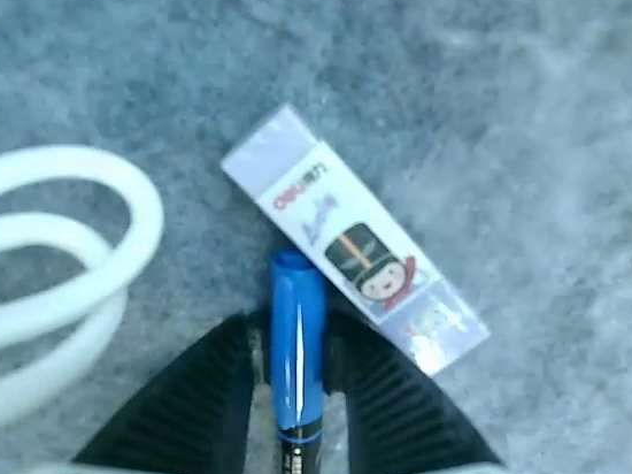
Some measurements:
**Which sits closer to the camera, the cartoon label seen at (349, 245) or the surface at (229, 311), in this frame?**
The cartoon label seen at (349, 245) is in front.

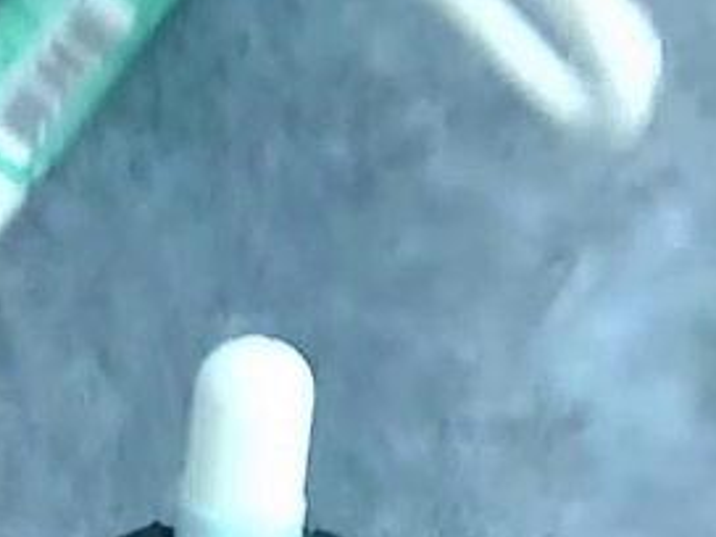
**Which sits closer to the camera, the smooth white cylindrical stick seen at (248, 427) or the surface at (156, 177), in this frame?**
The smooth white cylindrical stick seen at (248, 427) is in front.

